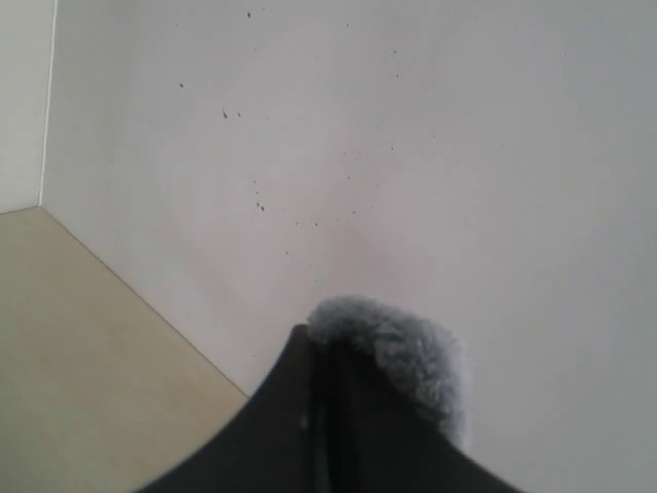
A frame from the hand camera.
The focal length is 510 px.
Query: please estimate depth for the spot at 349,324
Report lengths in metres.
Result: 0.104 m
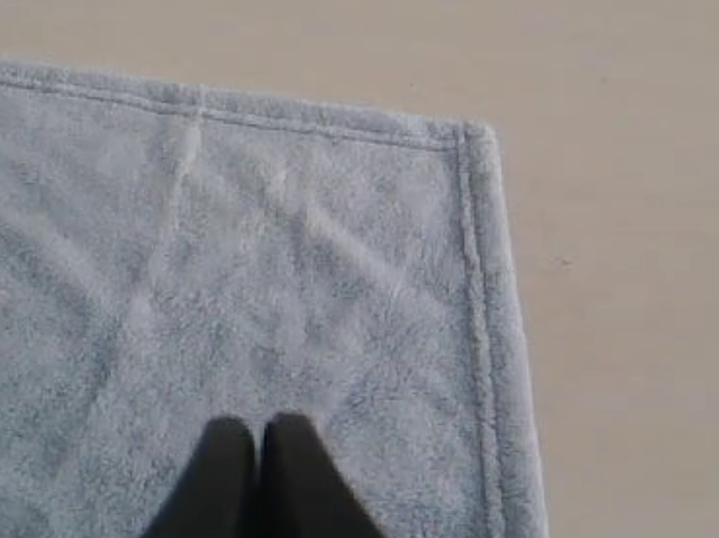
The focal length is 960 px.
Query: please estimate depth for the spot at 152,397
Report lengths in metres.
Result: 0.370 m
